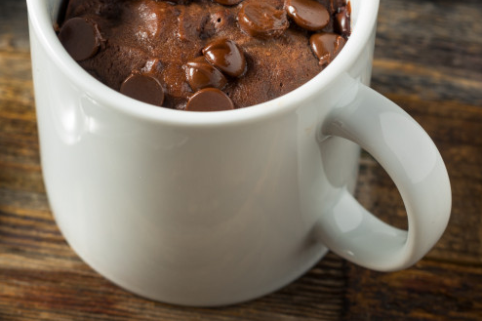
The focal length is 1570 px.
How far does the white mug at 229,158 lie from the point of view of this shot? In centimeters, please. Approx. 35.8 cm
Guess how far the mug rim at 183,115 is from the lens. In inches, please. Approx. 13.7 in
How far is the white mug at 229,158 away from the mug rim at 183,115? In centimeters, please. Approx. 1.7 cm
